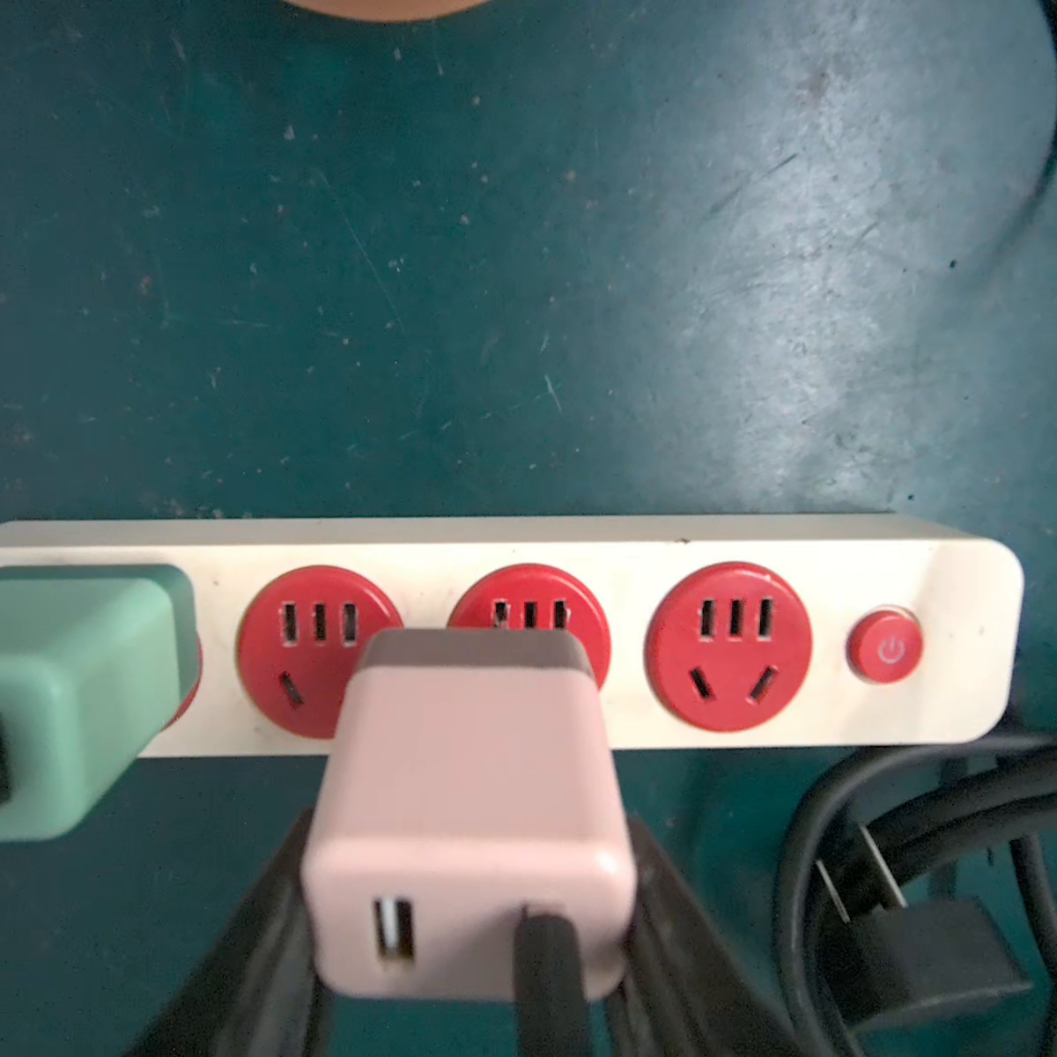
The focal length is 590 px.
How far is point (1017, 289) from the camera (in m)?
0.153
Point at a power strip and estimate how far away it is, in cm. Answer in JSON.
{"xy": [882, 574], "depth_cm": 13.2}
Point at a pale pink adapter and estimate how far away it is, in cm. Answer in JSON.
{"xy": [471, 824], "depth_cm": 6.9}
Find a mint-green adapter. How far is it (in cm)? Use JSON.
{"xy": [65, 651], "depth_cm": 8.4}
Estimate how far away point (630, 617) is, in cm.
13.1
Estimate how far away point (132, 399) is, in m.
0.145
